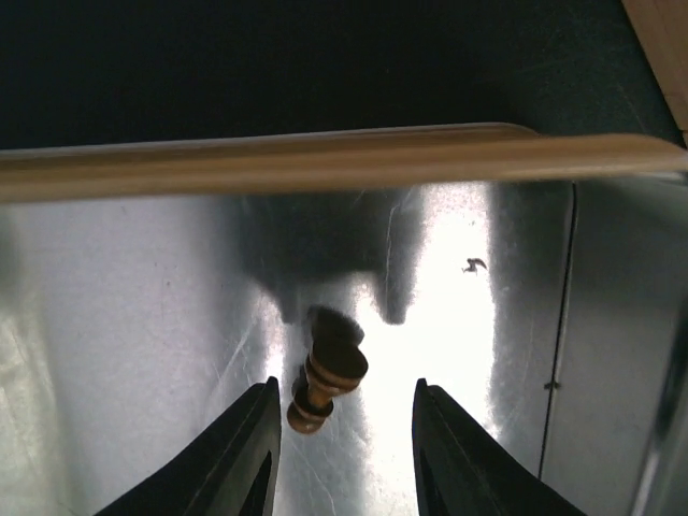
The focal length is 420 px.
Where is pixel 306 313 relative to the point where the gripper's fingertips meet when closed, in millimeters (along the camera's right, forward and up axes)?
(-11, 19, 19)

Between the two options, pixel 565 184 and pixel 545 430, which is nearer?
pixel 565 184

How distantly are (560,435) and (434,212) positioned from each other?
0.074 m

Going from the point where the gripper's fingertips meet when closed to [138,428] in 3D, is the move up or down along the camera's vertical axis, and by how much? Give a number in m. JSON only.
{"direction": "down", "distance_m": 0.018}

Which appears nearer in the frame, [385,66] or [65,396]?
[385,66]

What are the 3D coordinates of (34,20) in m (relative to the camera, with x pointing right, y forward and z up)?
(-0.068, 0.091, 0.052)

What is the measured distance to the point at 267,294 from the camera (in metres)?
0.112

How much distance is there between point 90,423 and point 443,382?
4.19 inches

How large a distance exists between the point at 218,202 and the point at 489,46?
7.3cm

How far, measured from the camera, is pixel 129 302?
0.113m

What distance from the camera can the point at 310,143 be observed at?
0.097 meters

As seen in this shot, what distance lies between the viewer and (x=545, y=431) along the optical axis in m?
0.128

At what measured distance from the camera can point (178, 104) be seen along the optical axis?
0.098 meters

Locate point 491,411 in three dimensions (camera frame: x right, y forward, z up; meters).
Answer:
(0.044, 0.125, -0.045)

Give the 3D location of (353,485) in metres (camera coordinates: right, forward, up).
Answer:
(0.002, 0.135, -0.073)

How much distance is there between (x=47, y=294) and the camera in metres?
0.112

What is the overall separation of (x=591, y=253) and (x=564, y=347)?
30mm

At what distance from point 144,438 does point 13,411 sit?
0.127 ft

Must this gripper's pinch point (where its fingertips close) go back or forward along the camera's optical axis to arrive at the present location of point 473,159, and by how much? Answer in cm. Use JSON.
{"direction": "back", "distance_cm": 4.5}

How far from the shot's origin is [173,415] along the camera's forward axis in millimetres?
126

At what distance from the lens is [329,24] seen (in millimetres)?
93

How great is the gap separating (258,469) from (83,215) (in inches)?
2.93

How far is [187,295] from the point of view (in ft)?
0.367

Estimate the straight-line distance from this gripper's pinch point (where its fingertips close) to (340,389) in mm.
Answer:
10
